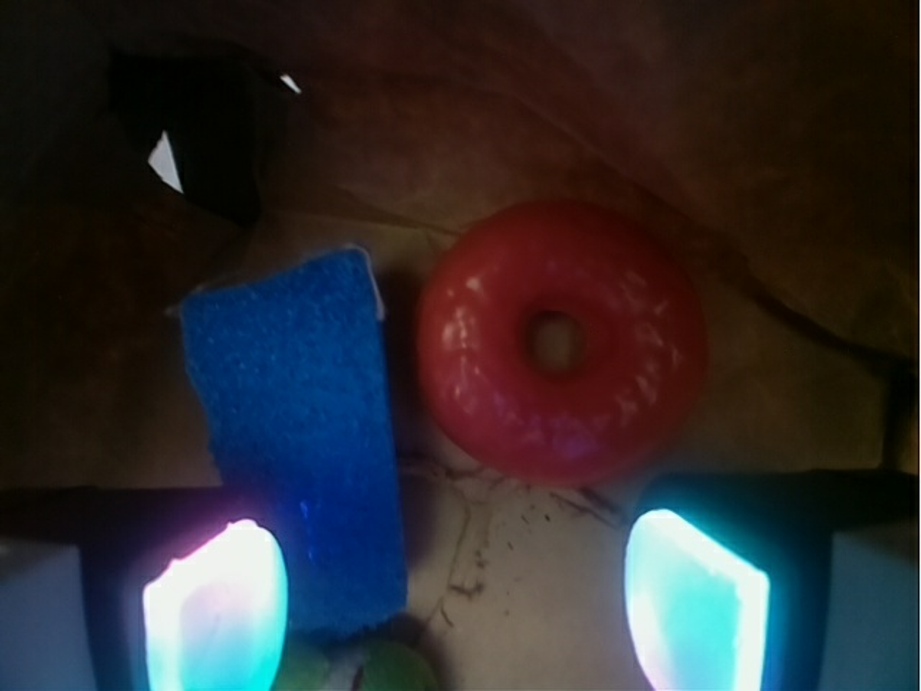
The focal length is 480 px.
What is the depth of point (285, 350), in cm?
8.0
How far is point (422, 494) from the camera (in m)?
0.110
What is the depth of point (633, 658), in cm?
9.9
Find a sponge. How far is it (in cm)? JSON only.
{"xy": [285, 367], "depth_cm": 8.0}
